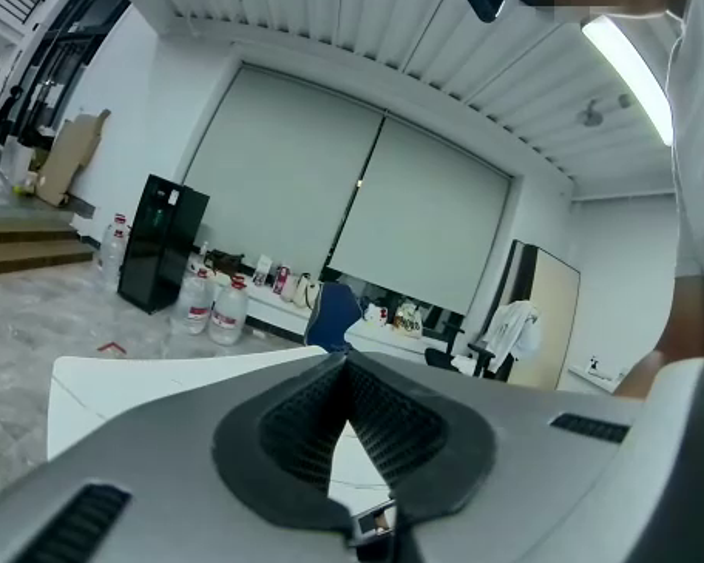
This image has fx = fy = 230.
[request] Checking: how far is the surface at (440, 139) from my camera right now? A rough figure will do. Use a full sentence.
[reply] The image puts the surface at (440, 139) at a depth of 8 ft.
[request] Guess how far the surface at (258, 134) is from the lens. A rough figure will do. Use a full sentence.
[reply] Along the camera's viewing axis, the surface at (258, 134) is 7 ft out.
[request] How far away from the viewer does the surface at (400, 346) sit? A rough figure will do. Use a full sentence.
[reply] The distance from the camera to the surface at (400, 346) is 8 ft.
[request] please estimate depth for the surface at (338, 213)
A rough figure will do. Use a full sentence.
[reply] The camera is separated from the surface at (338, 213) by 8 ft.
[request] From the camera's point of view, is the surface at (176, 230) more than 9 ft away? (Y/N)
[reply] N
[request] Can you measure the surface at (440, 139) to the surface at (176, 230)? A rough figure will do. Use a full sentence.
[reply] Going straight from the surface at (440, 139) to the surface at (176, 230) covers 10 ft.
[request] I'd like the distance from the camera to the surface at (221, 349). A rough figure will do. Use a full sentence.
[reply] The range from the camera to the surface at (221, 349) is 6 ft.
